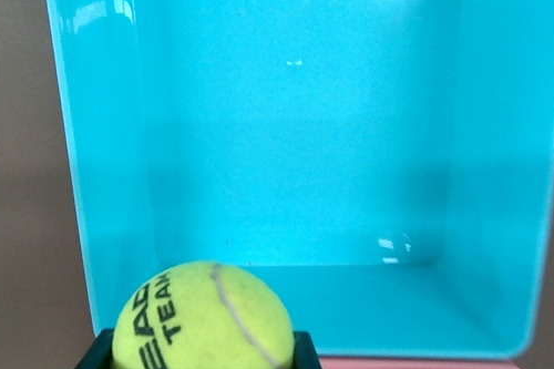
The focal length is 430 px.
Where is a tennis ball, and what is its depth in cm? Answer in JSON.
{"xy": [203, 335], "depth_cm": 12.6}
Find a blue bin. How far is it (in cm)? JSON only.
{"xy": [326, 110], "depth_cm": 31.6}
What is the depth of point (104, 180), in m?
0.26
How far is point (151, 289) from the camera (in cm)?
14.2
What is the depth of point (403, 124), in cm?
31.4
